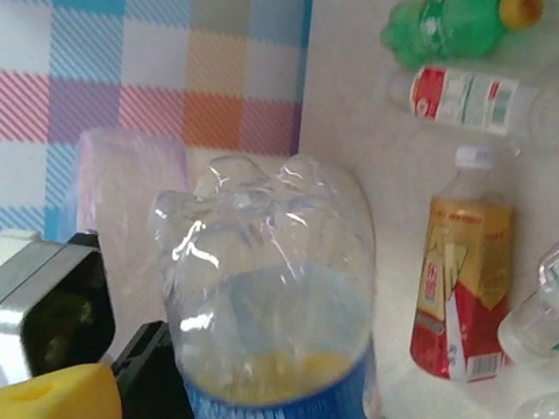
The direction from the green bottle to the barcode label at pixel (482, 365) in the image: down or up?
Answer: down
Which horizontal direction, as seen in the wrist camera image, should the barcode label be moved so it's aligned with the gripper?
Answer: left
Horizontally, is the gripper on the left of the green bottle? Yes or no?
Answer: yes
